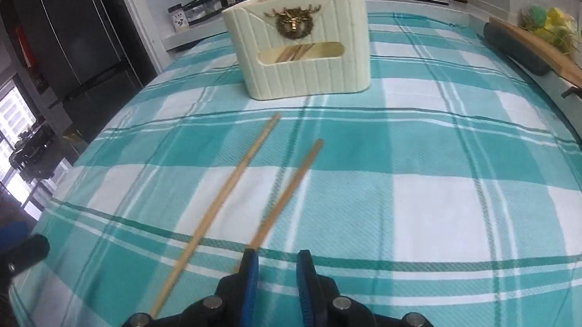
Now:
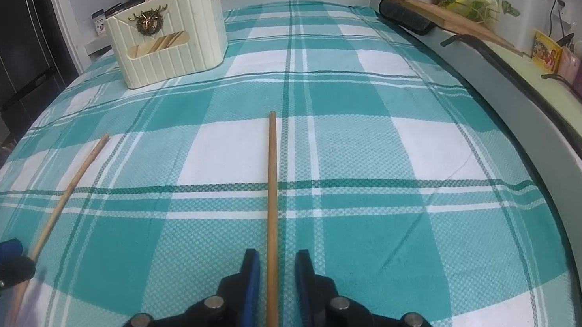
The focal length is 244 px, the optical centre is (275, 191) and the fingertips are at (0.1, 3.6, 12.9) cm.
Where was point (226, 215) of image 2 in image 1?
[455, 300]
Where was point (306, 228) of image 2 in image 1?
[512, 309]
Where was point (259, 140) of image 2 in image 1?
[464, 207]
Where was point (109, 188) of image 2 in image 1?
[286, 252]
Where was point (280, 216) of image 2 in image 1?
[496, 298]
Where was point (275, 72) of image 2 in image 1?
[440, 112]
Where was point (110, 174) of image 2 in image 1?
[280, 228]
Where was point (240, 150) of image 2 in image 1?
[451, 219]
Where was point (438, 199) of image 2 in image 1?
[576, 273]
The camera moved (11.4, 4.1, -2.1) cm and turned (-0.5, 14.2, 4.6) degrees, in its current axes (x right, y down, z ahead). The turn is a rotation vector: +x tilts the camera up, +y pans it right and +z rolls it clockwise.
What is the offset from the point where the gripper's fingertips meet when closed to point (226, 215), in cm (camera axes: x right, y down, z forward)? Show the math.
In image 1: (455, 300)
Lens distortion: too large to triangulate
Depth ≈ 14.9 cm
Right of the camera = (x − centre x) × depth ÷ focal length = (226 − 275) × 14.9 ÷ 244 = -3.0 cm
Down from the camera = (y − centre y) × depth ÷ focal length = (215 − 191) × 14.9 ÷ 244 = 1.5 cm
Offset = (right, down, depth) − fingertips = (-3.0, 1.5, 14.9) − (0.1, 3.6, 12.9) = (-3.1, -2.1, 2.0) cm
Between the fingers? no
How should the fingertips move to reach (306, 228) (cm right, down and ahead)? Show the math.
In image 1: (512, 309)
Lens distortion: too large to triangulate
Depth ≈ 13.9 cm
Right of the camera = (x − centre x) × depth ÷ focal length = (306 − 275) × 13.9 ÷ 244 = 1.8 cm
Down from the camera = (y − centre y) × depth ÷ focal length = (228 − 191) × 13.9 ÷ 244 = 2.1 cm
Offset = (right, down, depth) − fingertips = (1.8, 2.1, 13.9) − (0.1, 3.6, 12.9) = (1.7, -1.5, 1.0) cm
Between the fingers? maybe
